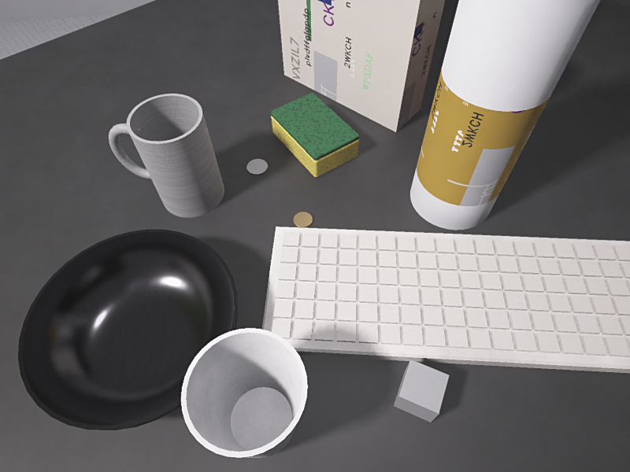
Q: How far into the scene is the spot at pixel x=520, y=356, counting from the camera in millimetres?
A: 363 millimetres
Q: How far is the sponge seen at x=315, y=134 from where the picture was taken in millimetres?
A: 491 millimetres
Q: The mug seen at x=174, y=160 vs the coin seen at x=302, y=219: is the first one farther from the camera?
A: no
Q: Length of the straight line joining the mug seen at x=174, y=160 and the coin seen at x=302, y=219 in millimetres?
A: 143 millimetres
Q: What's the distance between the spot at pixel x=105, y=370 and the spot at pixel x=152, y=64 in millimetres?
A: 450 millimetres
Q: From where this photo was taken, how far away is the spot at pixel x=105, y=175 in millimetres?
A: 506 millimetres
